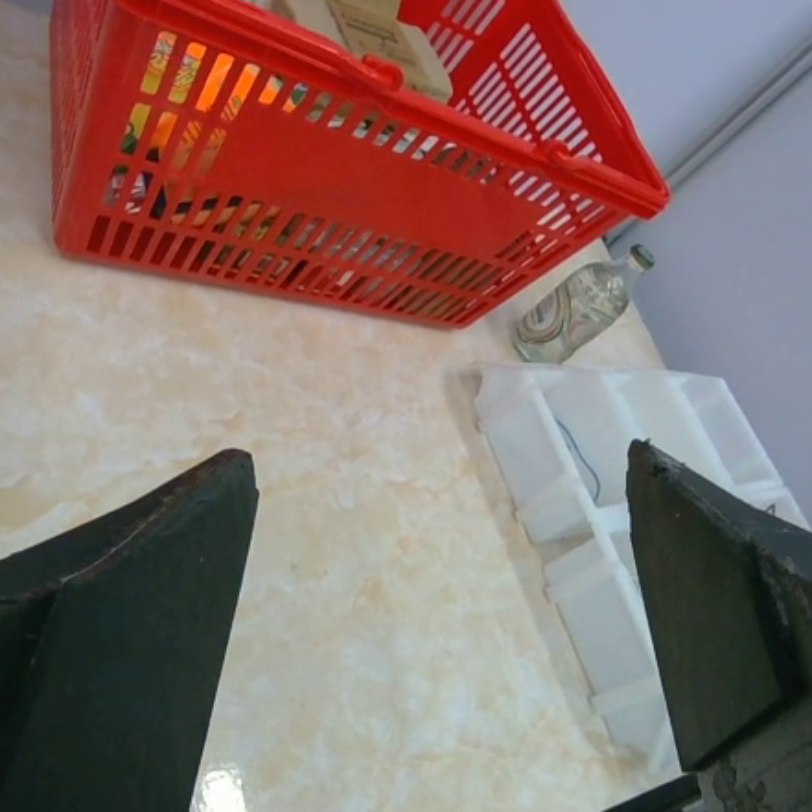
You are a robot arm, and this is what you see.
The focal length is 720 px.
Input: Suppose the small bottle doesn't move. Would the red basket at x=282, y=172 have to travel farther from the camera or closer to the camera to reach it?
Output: farther
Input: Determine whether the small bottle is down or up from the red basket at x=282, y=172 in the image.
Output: down
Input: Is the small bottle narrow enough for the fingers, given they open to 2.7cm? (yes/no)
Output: no
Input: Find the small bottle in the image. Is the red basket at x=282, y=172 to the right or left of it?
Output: left
